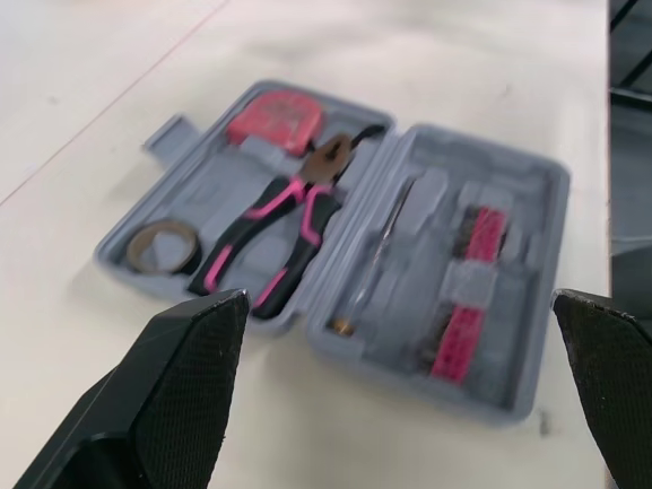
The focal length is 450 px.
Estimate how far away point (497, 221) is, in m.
0.282
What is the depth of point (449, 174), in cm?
31.0
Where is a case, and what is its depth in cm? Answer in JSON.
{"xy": [215, 177], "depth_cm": 29.3}
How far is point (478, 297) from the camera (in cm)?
24.7
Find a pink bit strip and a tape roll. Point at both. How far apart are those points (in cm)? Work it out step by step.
Pink bit strip: pixel (297, 186), depth ≈ 28.3 cm
Tape roll: pixel (141, 242), depth ≈ 26.0 cm
Difference across the image ≈ 9.6 cm
Depth difference = 28.3 − 26.0 = 2.3 cm
Distance = √(difference across the image² + depth difference²) = √(9.6² + 2.3²) = 9.9 cm
